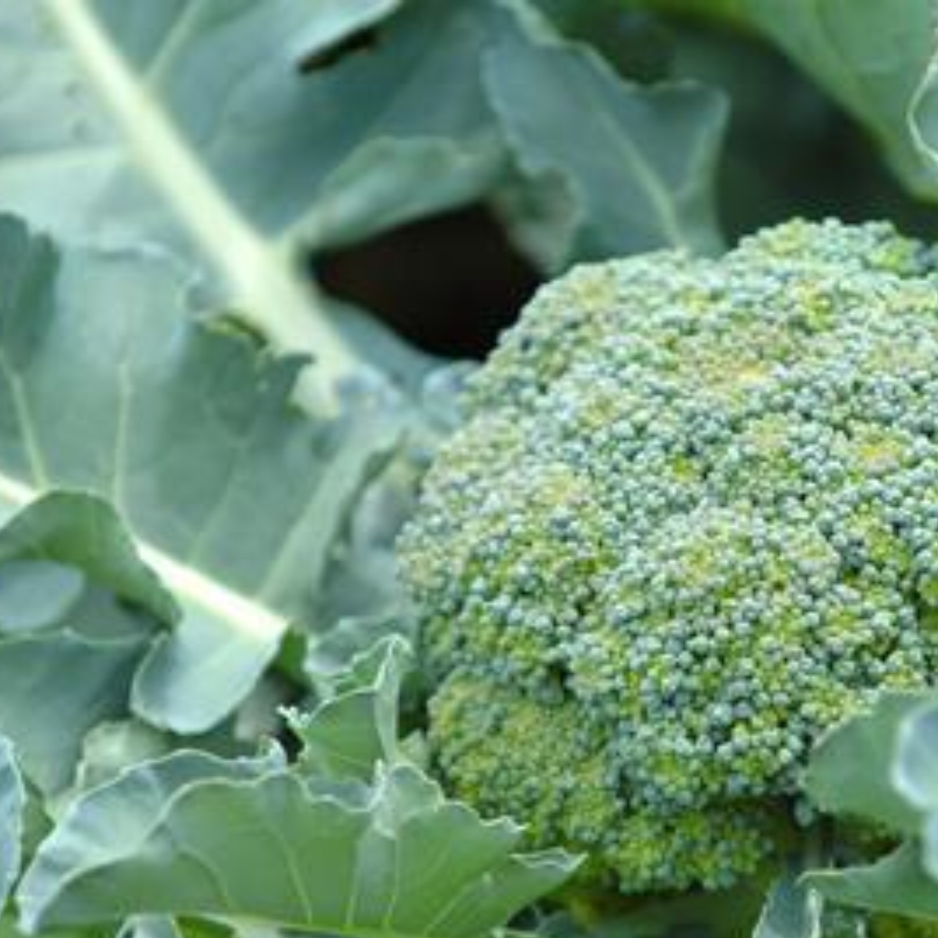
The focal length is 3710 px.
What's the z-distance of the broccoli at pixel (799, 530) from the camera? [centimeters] 66.6 centimeters
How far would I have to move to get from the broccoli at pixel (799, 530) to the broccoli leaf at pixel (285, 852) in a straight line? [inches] 4.3 inches
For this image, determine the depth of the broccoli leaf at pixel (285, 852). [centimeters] 63.0 centimeters
